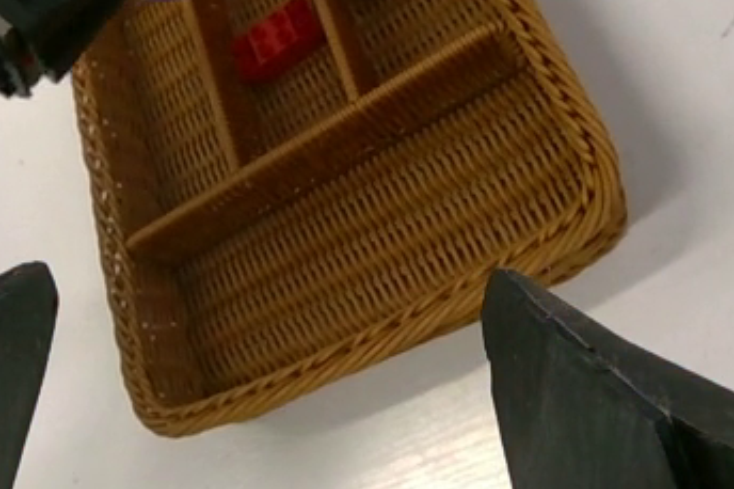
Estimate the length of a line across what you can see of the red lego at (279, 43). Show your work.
Real span ≈ 3.6 cm
Endpoints: (263, 21), (294, 65)
Apparent span = √((294 − 263)² + (65 − 21)²) = 54 px
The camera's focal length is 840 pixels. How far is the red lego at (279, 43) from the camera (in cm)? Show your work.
Distance = focal length × real span / apparent span = 840 × 3.6 / 54 = 56.0 cm
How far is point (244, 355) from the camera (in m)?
0.508
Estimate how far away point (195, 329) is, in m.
0.534
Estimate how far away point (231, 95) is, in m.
0.536
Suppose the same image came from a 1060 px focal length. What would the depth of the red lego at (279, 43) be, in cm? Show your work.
Distance = focal length × real span / apparent span = 1060 × 3.6 / 54 = 70.7 cm
